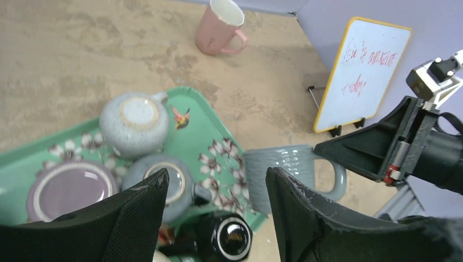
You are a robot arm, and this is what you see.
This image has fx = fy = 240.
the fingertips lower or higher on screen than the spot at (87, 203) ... higher
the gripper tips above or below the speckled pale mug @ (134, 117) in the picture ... below
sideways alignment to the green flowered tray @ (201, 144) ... 2.2 in to the left
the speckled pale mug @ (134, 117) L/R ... left
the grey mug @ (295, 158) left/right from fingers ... 3.3 in to the right
